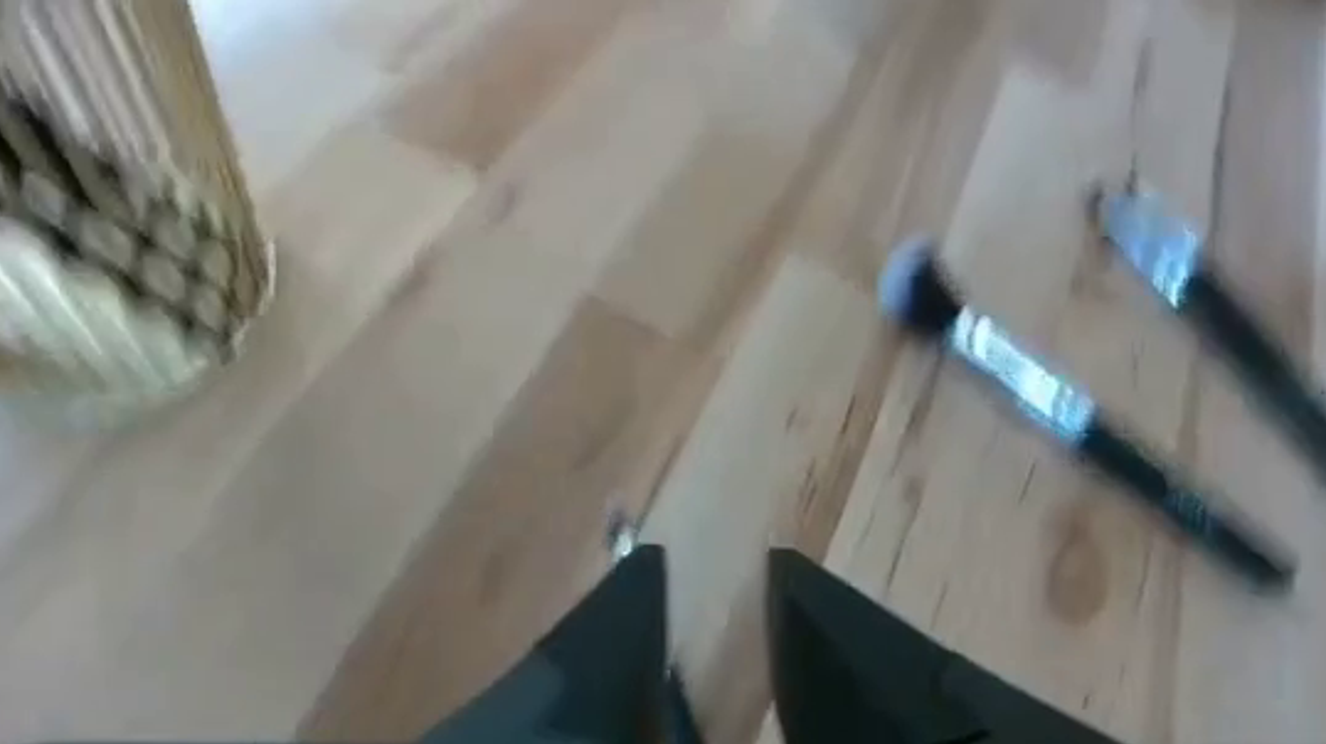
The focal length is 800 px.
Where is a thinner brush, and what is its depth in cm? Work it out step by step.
Position in the image: (923, 304)
Edges: (890, 261), (1260, 587)
Size in pixels = √((1260 - 890)² + (587 - 261)²) = 493 px
Actual size ≈ 13.9 cm
Depth = focal length · actual size / size in pixels = 800 · 13.9 / 493 = 22.6 cm
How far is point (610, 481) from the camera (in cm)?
19.6
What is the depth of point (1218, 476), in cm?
23.7
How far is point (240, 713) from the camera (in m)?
0.158
